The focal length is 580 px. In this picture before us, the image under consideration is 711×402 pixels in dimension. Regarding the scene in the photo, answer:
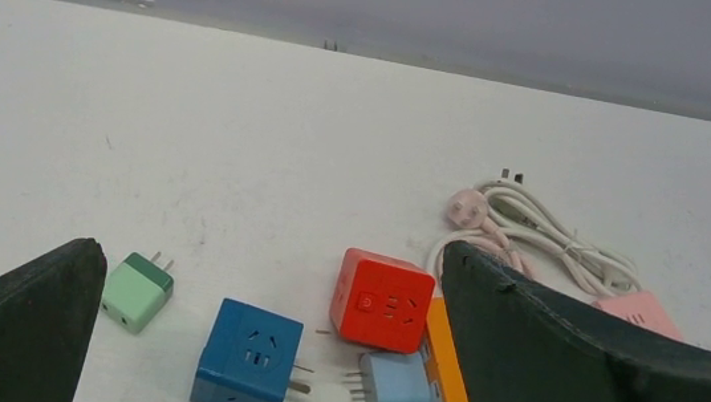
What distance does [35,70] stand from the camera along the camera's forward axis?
0.53 m

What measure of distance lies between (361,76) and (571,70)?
30.2cm

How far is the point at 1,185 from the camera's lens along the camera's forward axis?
446mm

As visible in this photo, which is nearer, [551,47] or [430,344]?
[430,344]

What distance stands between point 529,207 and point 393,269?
202mm

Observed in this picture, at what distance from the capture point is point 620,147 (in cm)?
72.7

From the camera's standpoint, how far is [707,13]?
72.4cm

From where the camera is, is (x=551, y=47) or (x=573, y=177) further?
(x=551, y=47)

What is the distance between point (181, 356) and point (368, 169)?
263 millimetres

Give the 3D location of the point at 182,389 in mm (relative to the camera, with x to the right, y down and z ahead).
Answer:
(-124, 135, 402)

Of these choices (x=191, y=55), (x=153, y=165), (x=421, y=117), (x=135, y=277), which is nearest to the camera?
(x=135, y=277)

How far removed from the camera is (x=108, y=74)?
0.55 meters

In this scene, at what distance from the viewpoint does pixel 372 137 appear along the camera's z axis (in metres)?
0.61

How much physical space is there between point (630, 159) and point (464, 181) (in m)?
0.24

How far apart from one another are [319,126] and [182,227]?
190mm

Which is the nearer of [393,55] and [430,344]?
[430,344]

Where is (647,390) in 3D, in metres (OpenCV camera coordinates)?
(0.032, 0.021, 0.067)

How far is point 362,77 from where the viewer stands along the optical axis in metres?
0.66

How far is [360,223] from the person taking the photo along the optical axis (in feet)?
1.77

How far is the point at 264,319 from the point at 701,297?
0.47 m

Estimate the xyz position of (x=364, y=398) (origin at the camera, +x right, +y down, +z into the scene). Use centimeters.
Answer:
(0.5, 14.9, 44.0)

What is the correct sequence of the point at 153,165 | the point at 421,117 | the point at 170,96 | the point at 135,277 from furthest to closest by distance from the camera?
the point at 421,117 → the point at 170,96 → the point at 153,165 → the point at 135,277

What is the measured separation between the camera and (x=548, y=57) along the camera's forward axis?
0.77 metres
